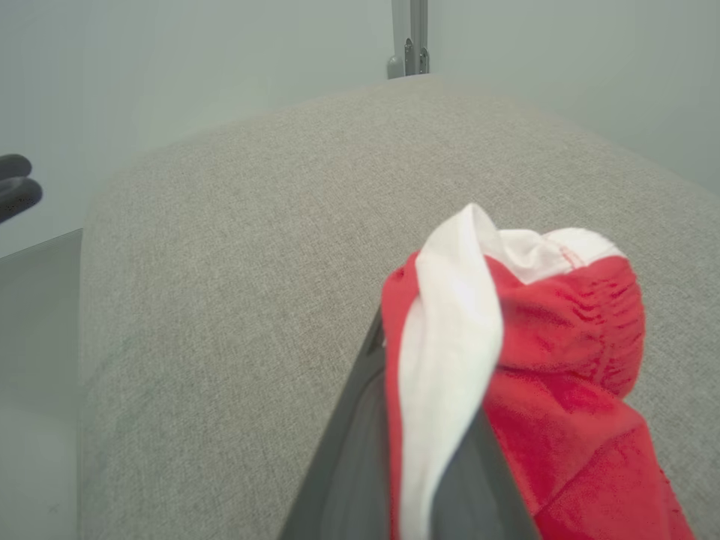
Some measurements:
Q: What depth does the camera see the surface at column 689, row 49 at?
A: ~44.9 cm
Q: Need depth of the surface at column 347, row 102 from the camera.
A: ~45.4 cm
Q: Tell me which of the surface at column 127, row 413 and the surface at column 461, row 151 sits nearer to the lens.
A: the surface at column 127, row 413
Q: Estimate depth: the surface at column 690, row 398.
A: ~16.0 cm
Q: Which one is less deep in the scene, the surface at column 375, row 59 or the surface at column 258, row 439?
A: the surface at column 258, row 439
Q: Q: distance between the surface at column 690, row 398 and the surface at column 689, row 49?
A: ~55.0 cm
